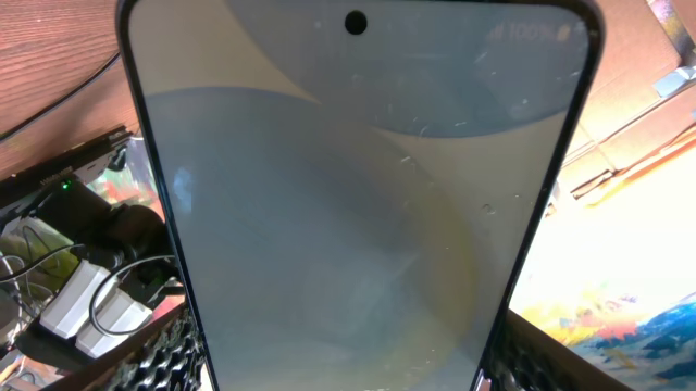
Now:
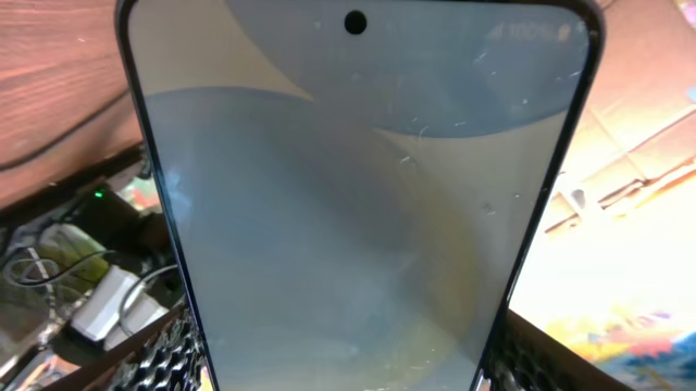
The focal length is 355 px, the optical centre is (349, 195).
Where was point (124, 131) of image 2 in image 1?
[92, 120]
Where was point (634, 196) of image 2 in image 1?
[604, 186]
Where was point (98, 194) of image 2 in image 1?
[65, 186]
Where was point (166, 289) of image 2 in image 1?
[140, 283]
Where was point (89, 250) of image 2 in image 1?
[58, 244]
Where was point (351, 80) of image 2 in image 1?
moved
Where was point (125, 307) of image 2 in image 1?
[96, 303]
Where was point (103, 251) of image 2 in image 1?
[71, 245]
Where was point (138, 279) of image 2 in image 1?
[110, 274]
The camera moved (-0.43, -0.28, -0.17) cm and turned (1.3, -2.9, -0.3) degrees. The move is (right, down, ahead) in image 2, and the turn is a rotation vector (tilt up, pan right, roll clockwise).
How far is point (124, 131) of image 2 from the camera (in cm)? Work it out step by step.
Same point in image 1: (92, 120)
Lens distortion: small
Without the rotation = (92, 120) rotated by (-1.3, 2.9, 0.3) degrees = (120, 130)
Shift in x = 120 - 124 = -4 px, too small to triangulate
Estimated depth ≈ 47.3 cm
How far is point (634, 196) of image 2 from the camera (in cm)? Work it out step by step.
Same point in image 1: (604, 186)
Lens distortion: small
Without the rotation = (604, 186) rotated by (-1.3, 2.9, 0.3) degrees = (632, 195)
Shift in x = 632 - 634 = -2 px, too small to triangulate
Estimated depth ≈ 83.6 cm
